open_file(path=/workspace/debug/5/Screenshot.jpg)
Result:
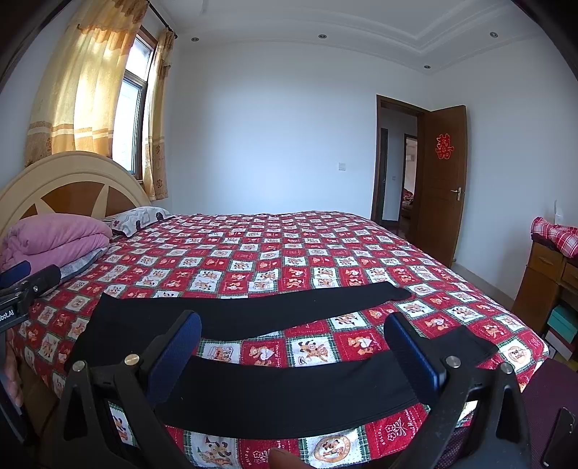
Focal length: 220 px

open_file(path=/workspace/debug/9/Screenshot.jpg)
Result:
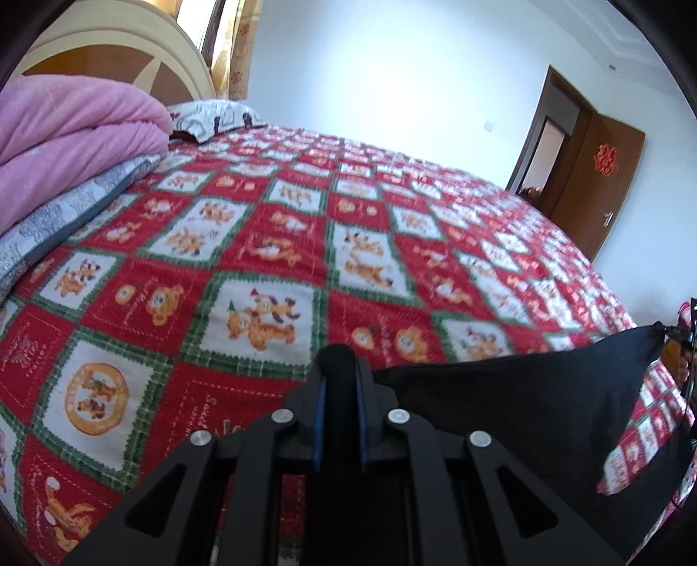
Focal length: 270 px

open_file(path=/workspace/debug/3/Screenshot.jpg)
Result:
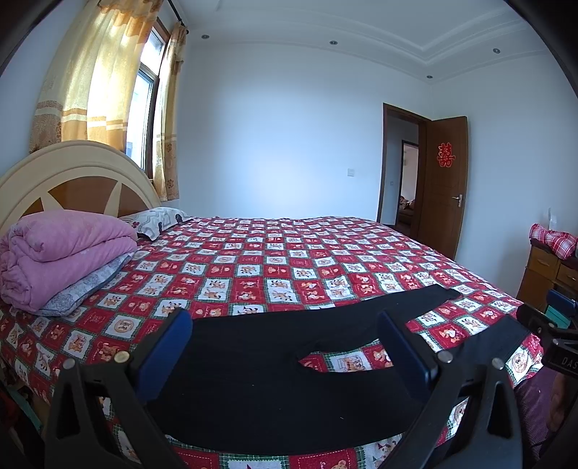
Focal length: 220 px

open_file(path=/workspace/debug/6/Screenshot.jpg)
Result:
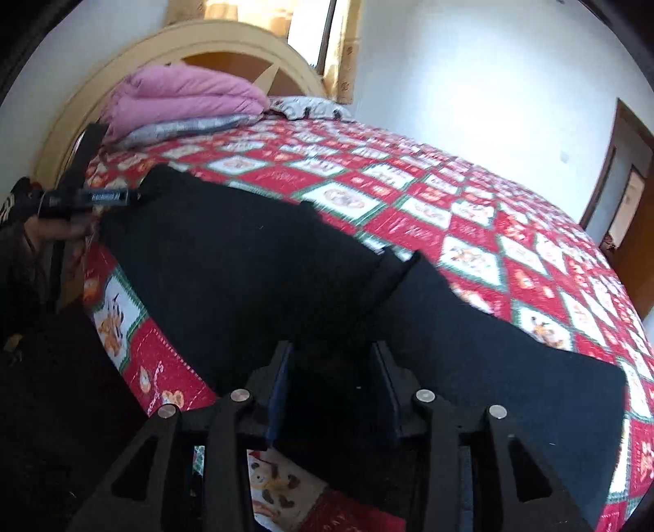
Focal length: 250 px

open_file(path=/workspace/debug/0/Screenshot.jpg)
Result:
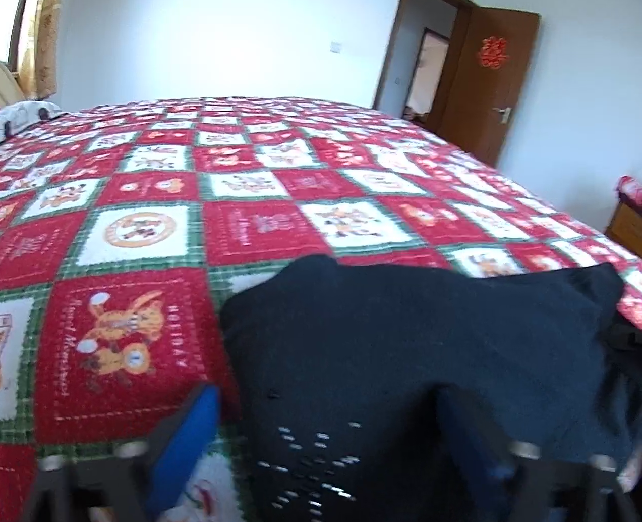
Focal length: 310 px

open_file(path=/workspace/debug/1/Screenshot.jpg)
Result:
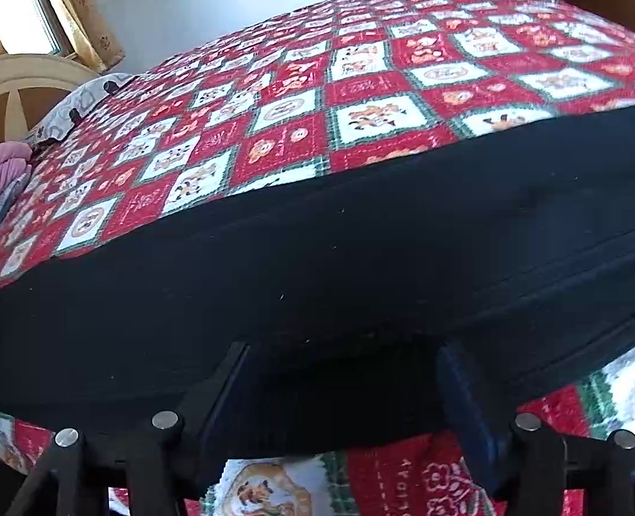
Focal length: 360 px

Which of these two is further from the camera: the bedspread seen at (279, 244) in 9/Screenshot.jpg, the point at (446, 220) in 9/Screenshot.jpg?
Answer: the point at (446, 220) in 9/Screenshot.jpg
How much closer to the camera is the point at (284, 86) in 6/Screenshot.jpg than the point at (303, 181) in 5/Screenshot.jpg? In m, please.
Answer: 1.36 meters
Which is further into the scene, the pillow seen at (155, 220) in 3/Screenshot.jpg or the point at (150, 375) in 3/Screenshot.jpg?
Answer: the pillow seen at (155, 220) in 3/Screenshot.jpg
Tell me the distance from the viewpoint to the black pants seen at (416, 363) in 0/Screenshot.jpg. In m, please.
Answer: 0.11 meters
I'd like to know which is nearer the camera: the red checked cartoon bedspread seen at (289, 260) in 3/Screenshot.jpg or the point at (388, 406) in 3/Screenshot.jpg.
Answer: the point at (388, 406) in 3/Screenshot.jpg
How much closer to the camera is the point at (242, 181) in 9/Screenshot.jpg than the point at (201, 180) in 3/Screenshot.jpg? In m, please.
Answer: 1.95 meters
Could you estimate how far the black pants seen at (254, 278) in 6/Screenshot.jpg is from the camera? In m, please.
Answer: 0.17 meters
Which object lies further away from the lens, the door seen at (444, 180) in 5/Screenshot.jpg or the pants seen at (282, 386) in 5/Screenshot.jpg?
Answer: the door
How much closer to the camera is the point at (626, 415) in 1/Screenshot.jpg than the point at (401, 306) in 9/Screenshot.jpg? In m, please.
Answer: 0.16 meters
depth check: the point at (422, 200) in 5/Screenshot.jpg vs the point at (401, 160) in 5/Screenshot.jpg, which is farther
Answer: the point at (401, 160) in 5/Screenshot.jpg
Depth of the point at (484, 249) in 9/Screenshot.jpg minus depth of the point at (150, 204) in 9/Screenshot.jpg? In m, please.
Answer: 0.16 meters
